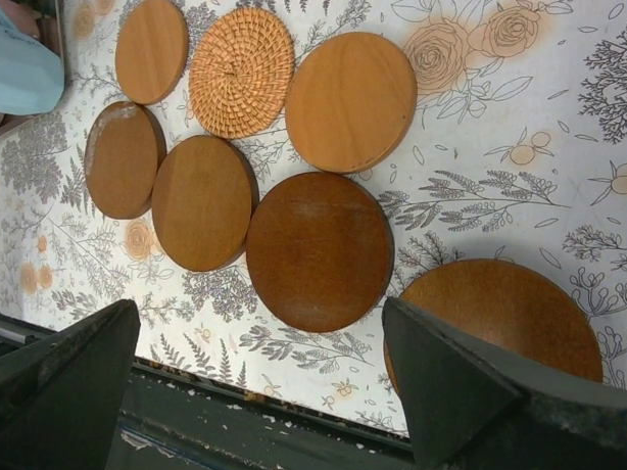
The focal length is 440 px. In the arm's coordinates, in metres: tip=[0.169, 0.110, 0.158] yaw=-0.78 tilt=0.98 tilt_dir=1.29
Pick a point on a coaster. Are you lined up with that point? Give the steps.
Coaster: pixel (241, 68)
Where the gripper would land if lowered straight down: (408, 266)
Error right in the image ≈ -0.126 m
Error up in the image ≈ 0.144 m
Image right, in the arm's axes = (cos(yaw), sin(yaw)) = (cos(-0.78), sin(-0.78)) = (0.711, -0.703)
Image up, in the arm's axes = (-sin(yaw), cos(yaw)) = (0.703, 0.711)
Move = error right · image right + error up · image up = -0.126 · (0.711, -0.703) + 0.144 · (0.703, 0.711) = (0.012, 0.191) m
Target = tip + move = (0.169, 0.110) + (0.012, 0.191) = (0.181, 0.301) m
Length of the move = √(0.012² + 0.191²) = 0.191 m
Lined up (within 0.02 m)? 0.191 ≥ 0.02, so no
